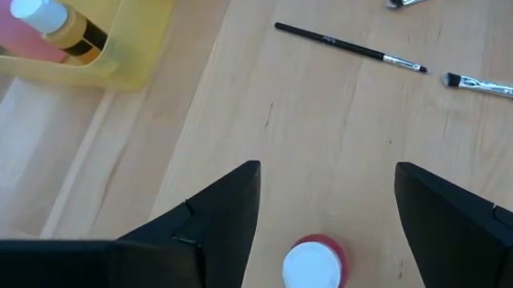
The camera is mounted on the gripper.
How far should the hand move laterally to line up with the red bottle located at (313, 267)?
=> Left by 0.002 metres.
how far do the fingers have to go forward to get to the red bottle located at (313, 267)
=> 0.025 metres.
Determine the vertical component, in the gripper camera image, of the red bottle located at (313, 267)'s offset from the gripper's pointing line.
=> Down by 0.062 metres.
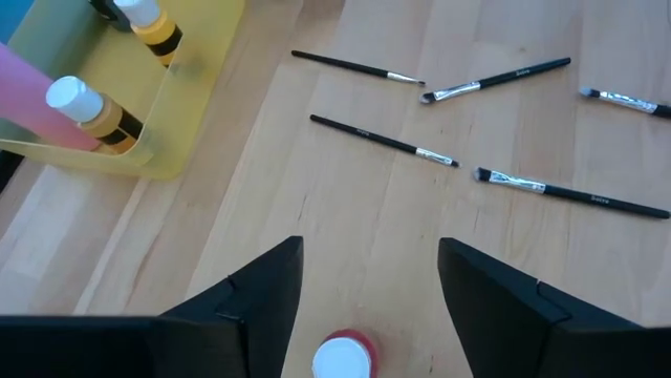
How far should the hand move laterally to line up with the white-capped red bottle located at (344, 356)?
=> Left by 0.007 metres.
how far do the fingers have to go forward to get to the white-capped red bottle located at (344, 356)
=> 0.025 metres.
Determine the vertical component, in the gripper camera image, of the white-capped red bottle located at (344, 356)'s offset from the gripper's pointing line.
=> Down by 0.070 metres.
